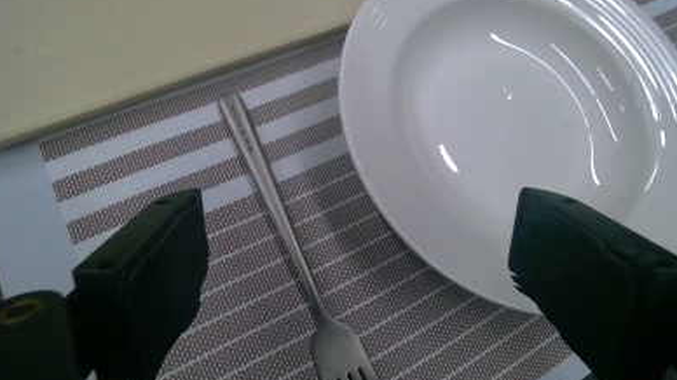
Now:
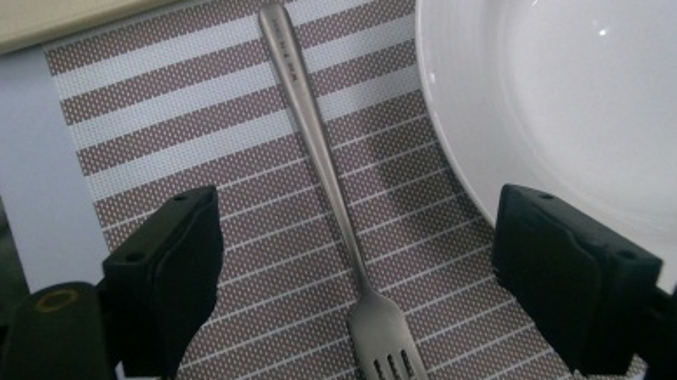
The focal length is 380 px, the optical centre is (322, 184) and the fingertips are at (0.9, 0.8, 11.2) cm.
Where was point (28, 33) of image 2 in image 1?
[27, 130]
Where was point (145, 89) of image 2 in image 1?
[126, 167]
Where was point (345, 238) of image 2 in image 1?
[302, 276]
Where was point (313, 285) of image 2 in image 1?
[278, 319]
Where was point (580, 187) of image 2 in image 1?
[485, 217]
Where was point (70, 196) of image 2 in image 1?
[60, 262]
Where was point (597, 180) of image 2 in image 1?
[498, 211]
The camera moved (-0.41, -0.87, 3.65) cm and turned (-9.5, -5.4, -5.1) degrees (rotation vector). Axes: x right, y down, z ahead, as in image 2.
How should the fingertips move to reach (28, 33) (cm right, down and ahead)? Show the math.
Match in image 1: (27, 130)
Lens distortion: small
Without the rotation = (27, 130) rotated by (9.5, 5.4, 5.1) degrees = (78, 45)
Shift in x = 78 - 28 = 50 px
Pixels from centre = 78 - 322 = -244 px
Depth = (focal length * move right - pixels from centre * move ahead) / shift = (380 * (-0.41) - (-244) * 3.65) / 50 = (-155.8 - (-890.6)) / 50 = 734.8 / 50 = 14.7 cm
Right of the camera = (x - centre x) * depth / focal length = (28 - 322) * 14.7 / 380 = -11.4 cm
Down from the camera = (y - centre y) * depth / focal length = (33 - 184) * 14.7 / 380 = -5.8 cm
From the fingertips = (right, down, depth) - fingertips = (-11.4, -5.8, 14.7) - (0.9, 0.8, 11.2) = (-12.3, -6.6, 3.5) cm
Between the fingers? no
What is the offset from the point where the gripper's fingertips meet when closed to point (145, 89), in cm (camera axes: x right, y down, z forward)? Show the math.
Match in image 1: (126, 167)
Lens distortion: small
Without the rotation = (126, 167) rotated by (9.5, 5.4, 5.1) degrees = (170, 89)
Shift in x = 170 - 145 = 25 px
Pixels from centre = 170 - 322 = -152 px
Depth = (focal length * move right - pixels from centre * move ahead) / shift = (380 * (-0.41) - (-152) * 3.65) / 25 = (-155.8 - (-554.8)) / 25 = 399 / 25 = 16.0 cm
Right of the camera = (x - centre x) * depth / focal length = (145 - 322) * 16.0 / 380 = -7.5 cm
Down from the camera = (y - centre y) * depth / focal length = (89 - 184) * 16.0 / 380 = -4.0 cm
From the fingertips = (right, down, depth) - fingertips = (-7.5, -4.0, 16.0) - (0.9, 0.8, 11.2) = (-8.4, -4.8, 4.8) cm
Between the fingers? no
